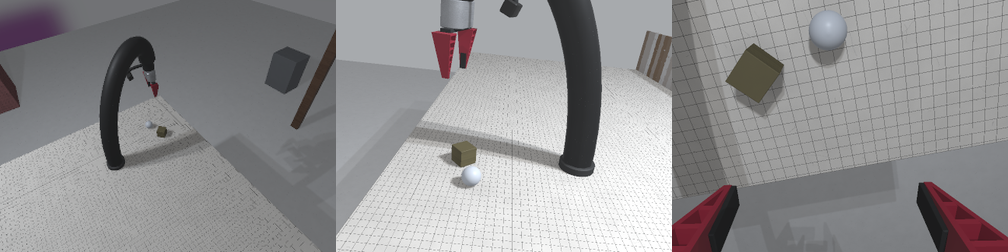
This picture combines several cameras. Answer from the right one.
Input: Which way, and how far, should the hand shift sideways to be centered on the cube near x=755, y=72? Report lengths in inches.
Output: Probably 3 in left.
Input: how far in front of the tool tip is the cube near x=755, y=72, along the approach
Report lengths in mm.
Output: Approximately 197 mm.
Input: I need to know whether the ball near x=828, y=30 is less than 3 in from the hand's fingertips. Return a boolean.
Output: false
